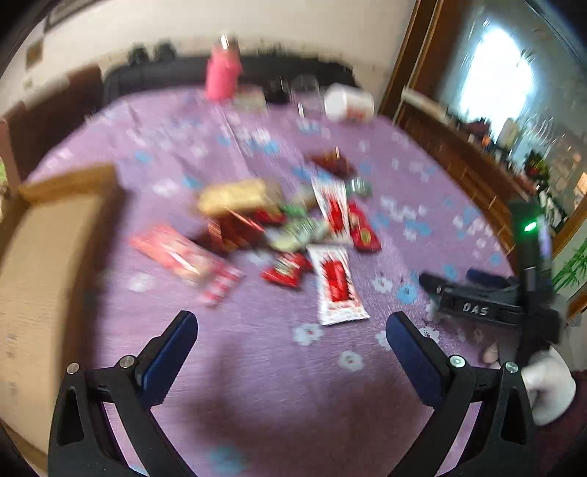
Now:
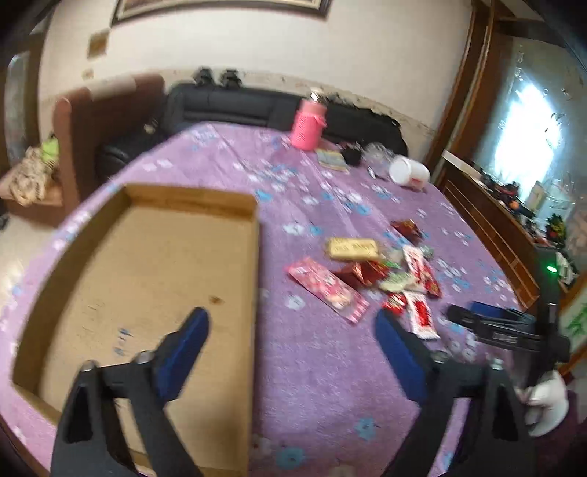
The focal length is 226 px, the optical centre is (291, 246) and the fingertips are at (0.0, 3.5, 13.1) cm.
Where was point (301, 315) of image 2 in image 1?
[144, 298]
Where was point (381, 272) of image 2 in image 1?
[258, 224]
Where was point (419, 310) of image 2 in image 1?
[331, 276]
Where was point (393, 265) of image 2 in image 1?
[294, 212]
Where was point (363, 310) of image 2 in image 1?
[228, 283]
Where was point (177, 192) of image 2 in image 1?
[52, 184]
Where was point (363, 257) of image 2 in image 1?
[241, 205]
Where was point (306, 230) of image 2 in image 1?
[180, 186]
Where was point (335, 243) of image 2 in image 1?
[209, 194]
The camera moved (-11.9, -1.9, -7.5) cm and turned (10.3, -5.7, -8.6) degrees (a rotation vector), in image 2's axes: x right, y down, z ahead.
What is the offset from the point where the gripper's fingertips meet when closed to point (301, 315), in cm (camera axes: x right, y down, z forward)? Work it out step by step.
Match in image 1: (144, 298)
Lens distortion: too large to triangulate
Depth ≈ 22.3 cm
Right of the camera ≈ 0.9 cm
Down from the camera ≈ 7.0 cm
Offset = (right, down, depth) − fingertips = (0.9, 7.0, 22.3) − (0.0, 3.5, 13.1) = (0.9, 3.5, 9.2) cm
Between the fingers? no
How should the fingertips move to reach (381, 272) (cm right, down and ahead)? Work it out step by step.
Match in image 1: (258, 224)
Lens distortion: small
Corrected for the turn = (258, 224) rotated by (-10.3, 5.7, 8.6) degrees = (281, 262)
Shift in x = 281 − 381 = -100 px
Pixels from centre = 281 − 291 = -10 px
Depth = (focal length × move right − pixels from centre × move ahead) / shift = (226 × (-11.9) − (-10) × (-7.5)) / (-100) = (-2689.4 − 75) / (-100) = -2764.4 / (-100) = 27.6 cm
Right of the camera ≈ 11.7 cm
Down from the camera ≈ 3.4 cm
Offset = (right, down, depth) − fingertips = (11.7, 3.4, 27.6) − (0.0, 3.5, 13.1) = (11.7, -0.1, 14.5) cm
Between the fingers? no
